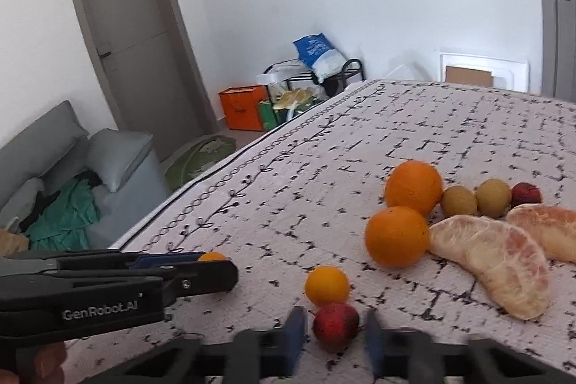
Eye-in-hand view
- how far away is the red fruit @ (336, 323) from the camera in this shot
Report lengths in inches. Round it. Leave out the unit.
= 6
- Can the hand, opened 2 in, get around the small orange fruit @ (397, 236)? Yes or no?
= yes
